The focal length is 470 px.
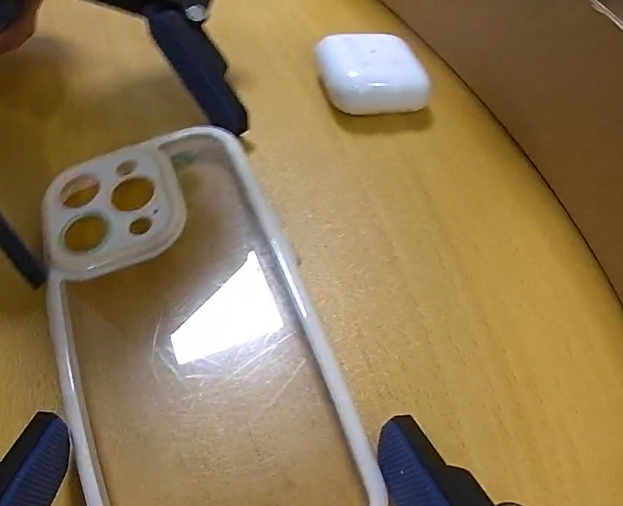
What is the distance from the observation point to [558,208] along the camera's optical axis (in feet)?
0.546

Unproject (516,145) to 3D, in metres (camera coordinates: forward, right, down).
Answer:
(0.182, 0.089, -0.046)

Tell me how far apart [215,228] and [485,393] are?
0.100 m

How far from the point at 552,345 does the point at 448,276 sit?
0.142 ft

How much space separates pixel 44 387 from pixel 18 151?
0.353 feet

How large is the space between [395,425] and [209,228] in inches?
3.38

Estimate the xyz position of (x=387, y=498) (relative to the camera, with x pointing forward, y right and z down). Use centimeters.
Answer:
(11.0, 2.3, 6.4)

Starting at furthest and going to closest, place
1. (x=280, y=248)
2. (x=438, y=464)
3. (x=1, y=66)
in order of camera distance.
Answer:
(x=1, y=66), (x=280, y=248), (x=438, y=464)

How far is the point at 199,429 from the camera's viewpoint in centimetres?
11.7

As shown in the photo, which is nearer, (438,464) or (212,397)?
(438,464)

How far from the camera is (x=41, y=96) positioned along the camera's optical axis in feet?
0.605

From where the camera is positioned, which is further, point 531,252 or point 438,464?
point 531,252

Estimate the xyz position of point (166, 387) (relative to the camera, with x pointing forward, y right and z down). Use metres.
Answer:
(0.122, -0.040, 0.038)

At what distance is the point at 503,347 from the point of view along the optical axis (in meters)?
0.136

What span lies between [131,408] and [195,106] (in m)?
0.123

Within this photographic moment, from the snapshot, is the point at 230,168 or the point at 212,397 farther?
the point at 230,168

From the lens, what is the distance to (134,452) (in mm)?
112

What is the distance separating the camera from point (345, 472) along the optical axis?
0.374 ft

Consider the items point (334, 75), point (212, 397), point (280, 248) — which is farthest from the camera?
point (334, 75)

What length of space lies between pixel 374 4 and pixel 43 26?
193 mm

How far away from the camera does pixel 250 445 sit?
11.6 cm

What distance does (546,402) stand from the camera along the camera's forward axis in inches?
5.04

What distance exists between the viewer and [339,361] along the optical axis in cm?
13.1
